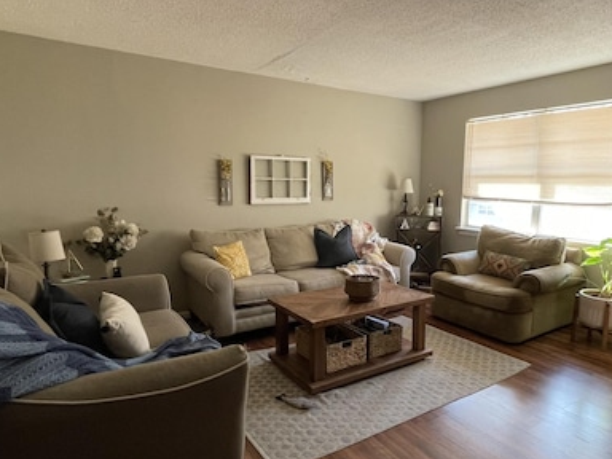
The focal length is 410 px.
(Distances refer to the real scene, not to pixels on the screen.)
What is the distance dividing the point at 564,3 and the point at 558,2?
5 centimetres

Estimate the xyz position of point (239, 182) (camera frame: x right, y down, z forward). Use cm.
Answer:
(-65, -48, 433)

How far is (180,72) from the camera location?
12.9ft

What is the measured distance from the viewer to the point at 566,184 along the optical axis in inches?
149

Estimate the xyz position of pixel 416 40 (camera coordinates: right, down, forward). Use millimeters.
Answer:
(858, -1424, 3035)

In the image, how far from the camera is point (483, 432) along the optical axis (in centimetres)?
211

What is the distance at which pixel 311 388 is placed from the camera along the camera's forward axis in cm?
255

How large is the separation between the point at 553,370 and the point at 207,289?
8.87 ft

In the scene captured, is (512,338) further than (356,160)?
No

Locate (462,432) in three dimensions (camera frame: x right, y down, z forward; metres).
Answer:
(0.87, 1.11, 2.12)

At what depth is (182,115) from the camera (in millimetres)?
3986

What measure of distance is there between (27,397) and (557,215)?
437 centimetres

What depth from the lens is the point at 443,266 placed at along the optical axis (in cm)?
396

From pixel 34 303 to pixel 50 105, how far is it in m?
2.04

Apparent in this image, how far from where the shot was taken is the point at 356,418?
2.29 m

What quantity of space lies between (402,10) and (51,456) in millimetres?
2775

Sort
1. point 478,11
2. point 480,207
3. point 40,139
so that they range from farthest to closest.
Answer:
point 480,207 → point 40,139 → point 478,11

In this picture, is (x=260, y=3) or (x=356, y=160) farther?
(x=356, y=160)

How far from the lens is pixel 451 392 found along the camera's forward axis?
99.0 inches

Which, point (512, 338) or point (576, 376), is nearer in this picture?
point (576, 376)

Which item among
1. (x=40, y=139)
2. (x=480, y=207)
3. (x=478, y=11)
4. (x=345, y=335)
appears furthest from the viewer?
(x=480, y=207)

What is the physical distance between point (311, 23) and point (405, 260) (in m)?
2.51

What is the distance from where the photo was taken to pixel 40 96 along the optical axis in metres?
3.48
